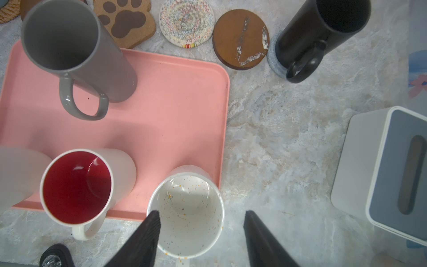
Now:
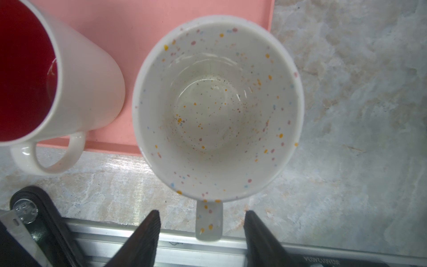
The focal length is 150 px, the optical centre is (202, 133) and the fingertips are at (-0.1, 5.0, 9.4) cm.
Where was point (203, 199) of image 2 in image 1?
[178, 257]
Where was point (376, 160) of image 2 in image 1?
[302, 221]
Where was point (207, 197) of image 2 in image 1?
[180, 256]
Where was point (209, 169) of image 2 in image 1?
[185, 236]
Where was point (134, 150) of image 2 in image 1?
[138, 217]
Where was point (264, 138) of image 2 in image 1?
[214, 218]
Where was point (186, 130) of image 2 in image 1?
[173, 202]
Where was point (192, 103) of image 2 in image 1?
[178, 185]
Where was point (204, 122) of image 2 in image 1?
[185, 197]
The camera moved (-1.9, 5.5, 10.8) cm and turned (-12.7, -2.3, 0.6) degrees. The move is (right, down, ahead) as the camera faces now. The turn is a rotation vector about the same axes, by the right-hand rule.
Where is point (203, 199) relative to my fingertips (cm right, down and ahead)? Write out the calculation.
Match in image 1: (178, 257)
Lens distortion: small
Corrected for the turn = (178, 257) rotated by (12.7, 2.3, -0.6) degrees = (188, 209)
Parallax in x = 188 − 203 = -15 px
Pixels from centre = 188 − 202 = -14 px
Depth = (focal length × move right − pixels from centre × move ahead) ÷ parallax = (150 × (-1.9) − (-14) × 10.8) ÷ (-15) = (-285 − (-151.2)) ÷ (-15) = -133.8 ÷ (-15) = 8.9 cm
Right of the camera ≈ 0.1 cm
Down from the camera ≈ 3.7 cm
From the fingertips = (right, down, depth) − fingertips = (0.1, 3.7, 8.9) − (-0.1, 5.0, 9.4) = (0.2, -1.3, -0.5) cm
Would the fingertips close on that exact spot? maybe
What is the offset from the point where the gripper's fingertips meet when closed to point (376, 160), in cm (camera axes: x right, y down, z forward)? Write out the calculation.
Match in image 1: (302, 221)
Lens distortion: small
Corrected for the turn = (302, 221) rotated by (12.7, 2.3, -0.6) degrees = (301, 182)
Parallax in x = 301 − 376 = -75 px
Pixels from centre = 301 − 202 = 99 px
Depth = (focal length × move right − pixels from centre × move ahead) ÷ parallax = (150 × (-1.9) − 99 × 10.8) ÷ (-75) = (-285 − 1069.2) ÷ (-75) = -1354.2 ÷ (-75) = 18.1 cm
Right of the camera ≈ 21.2 cm
Down from the camera ≈ 3.1 cm
From the fingertips = (right, down, depth) − fingertips = (21.2, 3.1, 18.1) − (-0.1, 5.0, 9.4) = (21.3, -1.9, 8.7) cm
Would the fingertips close on that exact spot? no
